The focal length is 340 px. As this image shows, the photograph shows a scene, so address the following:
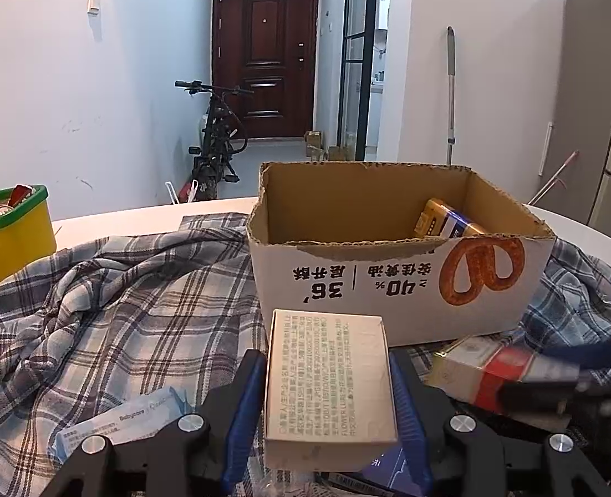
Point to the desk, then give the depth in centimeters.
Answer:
(116, 223), 42.6 centimeters

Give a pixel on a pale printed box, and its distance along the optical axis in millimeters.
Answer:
[329, 384], 101 millimeters

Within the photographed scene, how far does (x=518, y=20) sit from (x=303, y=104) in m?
2.95

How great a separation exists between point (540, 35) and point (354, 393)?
2.01 metres

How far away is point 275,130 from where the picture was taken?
13.000ft

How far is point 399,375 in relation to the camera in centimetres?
9.5

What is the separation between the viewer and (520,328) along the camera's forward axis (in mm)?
240

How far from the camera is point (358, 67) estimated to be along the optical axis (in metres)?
2.33

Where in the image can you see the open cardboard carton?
[398, 273]

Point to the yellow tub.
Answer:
(8,240)

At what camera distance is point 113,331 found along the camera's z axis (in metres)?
0.23

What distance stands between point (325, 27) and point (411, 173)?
3.63m

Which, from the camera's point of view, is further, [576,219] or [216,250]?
[576,219]

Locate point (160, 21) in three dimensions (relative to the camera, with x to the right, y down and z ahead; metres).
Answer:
(-0.894, -1.379, 1.593)

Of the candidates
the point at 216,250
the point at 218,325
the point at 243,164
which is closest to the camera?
the point at 218,325

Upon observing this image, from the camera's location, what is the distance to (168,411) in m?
0.14

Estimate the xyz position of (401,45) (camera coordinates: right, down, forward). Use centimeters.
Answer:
(42.3, -94.1, 132.4)

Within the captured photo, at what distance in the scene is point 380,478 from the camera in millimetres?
134

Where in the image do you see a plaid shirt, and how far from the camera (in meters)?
[66,317], 0.222 meters

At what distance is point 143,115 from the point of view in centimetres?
156.0

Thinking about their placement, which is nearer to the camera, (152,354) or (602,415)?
(602,415)

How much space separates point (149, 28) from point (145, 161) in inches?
30.20
